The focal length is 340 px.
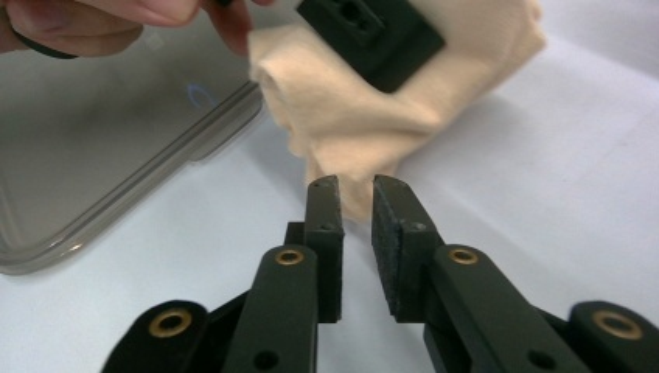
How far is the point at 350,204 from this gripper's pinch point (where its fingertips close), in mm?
5

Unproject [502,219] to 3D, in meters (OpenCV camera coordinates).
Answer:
(0.060, 0.012, 0.116)

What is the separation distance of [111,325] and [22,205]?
0.087 meters

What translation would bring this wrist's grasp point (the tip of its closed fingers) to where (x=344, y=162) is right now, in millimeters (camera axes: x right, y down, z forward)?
(-4, -14, -3)

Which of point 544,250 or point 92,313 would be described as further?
point 92,313

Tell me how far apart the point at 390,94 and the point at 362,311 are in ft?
0.233

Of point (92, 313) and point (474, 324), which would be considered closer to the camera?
point (474, 324)

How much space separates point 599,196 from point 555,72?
0.189 feet

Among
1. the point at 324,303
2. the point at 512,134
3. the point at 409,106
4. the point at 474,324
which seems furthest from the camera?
the point at 512,134

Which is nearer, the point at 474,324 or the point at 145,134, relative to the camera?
the point at 474,324

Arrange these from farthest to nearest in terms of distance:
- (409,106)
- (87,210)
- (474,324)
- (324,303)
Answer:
(87,210) → (409,106) → (324,303) → (474,324)

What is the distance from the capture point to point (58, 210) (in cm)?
15.8

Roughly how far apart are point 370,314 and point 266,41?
9.3 cm

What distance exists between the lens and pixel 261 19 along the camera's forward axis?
19.5 centimetres

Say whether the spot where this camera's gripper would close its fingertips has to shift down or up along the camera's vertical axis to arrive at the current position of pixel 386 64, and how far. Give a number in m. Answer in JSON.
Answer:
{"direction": "up", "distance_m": 0.042}

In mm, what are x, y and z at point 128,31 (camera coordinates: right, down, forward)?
(-79, -61, 132)

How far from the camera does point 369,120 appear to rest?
105 millimetres

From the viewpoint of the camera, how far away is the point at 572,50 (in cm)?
14.3

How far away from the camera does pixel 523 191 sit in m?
0.119

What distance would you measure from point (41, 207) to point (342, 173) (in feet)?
0.504

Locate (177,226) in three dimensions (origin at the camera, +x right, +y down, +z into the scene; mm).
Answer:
(-64, 17, 144)

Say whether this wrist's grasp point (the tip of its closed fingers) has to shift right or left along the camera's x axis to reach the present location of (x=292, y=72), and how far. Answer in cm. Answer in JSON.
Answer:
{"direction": "left", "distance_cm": 1.9}

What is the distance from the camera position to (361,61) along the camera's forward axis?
3.89 inches

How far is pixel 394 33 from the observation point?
95 mm

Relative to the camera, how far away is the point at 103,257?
144 millimetres

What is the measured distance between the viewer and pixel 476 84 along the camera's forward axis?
10.6cm

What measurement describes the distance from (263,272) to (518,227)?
0.091 metres
